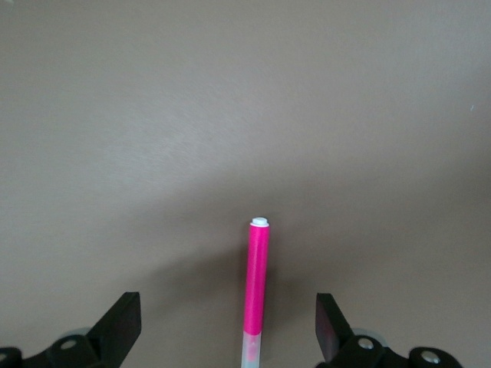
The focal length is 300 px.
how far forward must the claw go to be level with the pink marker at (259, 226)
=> The pink marker at (259, 226) lies ahead of the gripper tips, along the gripper axis, by 6.7 centimetres.
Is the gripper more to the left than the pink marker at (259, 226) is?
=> Yes
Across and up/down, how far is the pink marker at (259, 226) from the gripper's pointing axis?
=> The in-plane displacement from the gripper axis to the pink marker at (259, 226) amounts to 1.9 centimetres to the right and 2.6 centimetres up.
